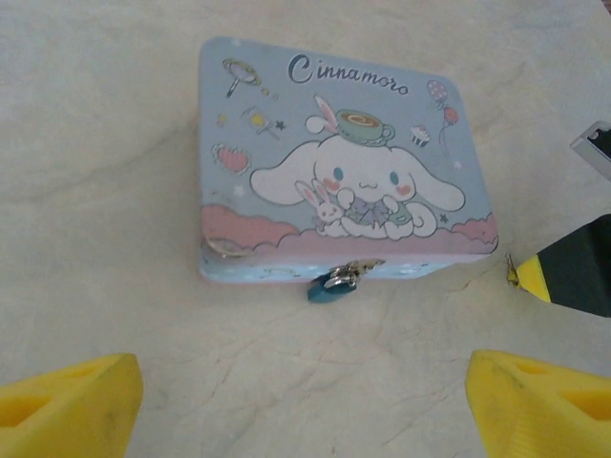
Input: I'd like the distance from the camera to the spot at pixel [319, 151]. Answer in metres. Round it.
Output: That's 0.20 m.
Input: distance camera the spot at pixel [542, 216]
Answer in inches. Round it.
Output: 14 in.
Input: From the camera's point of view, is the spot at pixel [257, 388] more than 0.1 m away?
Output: yes
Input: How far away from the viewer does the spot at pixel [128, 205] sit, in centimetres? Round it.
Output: Approximately 24 cm.
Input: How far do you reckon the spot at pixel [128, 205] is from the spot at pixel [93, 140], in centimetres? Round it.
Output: My estimate is 5 cm.
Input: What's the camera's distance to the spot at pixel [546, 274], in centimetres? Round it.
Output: The depth is 26 cm.
